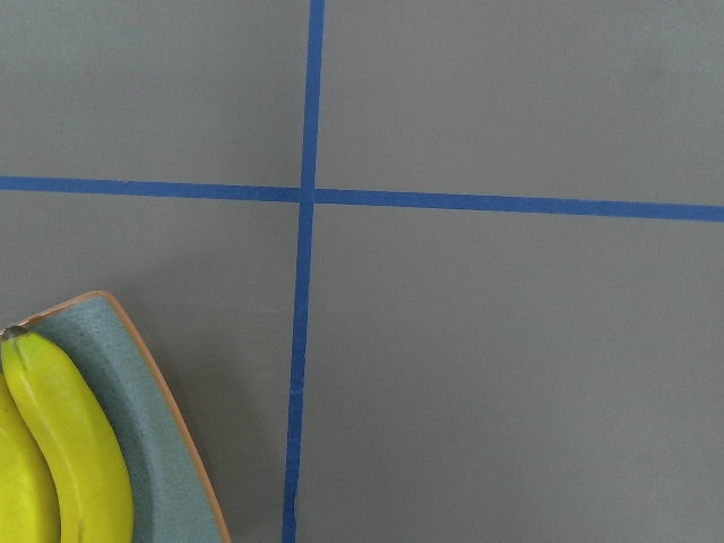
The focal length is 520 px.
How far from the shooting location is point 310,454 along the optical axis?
1.216ft

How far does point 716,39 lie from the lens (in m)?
0.338

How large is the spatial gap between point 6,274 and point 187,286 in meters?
0.141

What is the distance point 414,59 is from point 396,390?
0.227 meters

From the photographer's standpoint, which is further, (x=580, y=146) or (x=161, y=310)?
(x=161, y=310)

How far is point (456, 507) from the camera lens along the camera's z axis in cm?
36.1

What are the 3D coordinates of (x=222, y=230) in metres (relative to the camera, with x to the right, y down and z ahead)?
(-0.099, -0.031, 0.373)

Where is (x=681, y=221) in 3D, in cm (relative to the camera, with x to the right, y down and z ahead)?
(20.9, -3.4, 34.3)

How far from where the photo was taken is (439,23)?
355 millimetres

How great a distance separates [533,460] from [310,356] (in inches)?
6.60

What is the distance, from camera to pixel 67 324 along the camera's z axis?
1.062ft

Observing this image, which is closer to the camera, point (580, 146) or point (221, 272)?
point (580, 146)

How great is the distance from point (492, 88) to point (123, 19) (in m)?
0.266

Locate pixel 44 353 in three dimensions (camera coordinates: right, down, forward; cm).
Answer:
(-18.6, 4.7, 30.7)

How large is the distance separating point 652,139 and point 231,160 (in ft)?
0.931

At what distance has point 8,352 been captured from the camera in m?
0.309

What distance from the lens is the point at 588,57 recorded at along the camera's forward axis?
346 millimetres

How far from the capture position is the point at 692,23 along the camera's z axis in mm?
339

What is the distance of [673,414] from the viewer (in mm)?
346

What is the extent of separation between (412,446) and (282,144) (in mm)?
229
